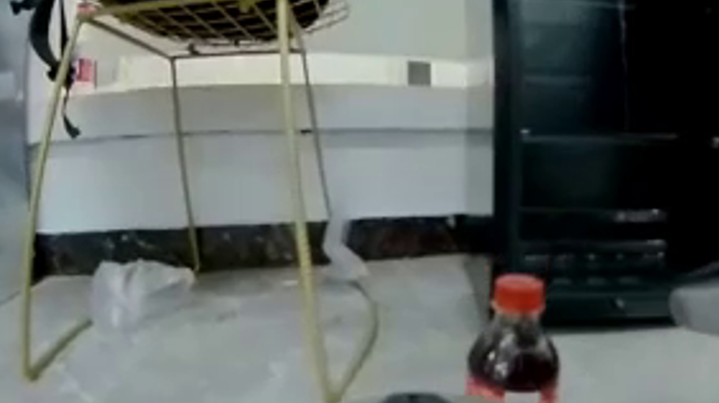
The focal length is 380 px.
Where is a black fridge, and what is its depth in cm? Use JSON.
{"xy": [702, 8], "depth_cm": 46.0}
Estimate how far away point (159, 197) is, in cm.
72.5
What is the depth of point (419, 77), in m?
1.005
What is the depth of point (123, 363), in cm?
38.8
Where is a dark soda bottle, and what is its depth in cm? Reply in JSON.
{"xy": [511, 358], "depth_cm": 21.2}
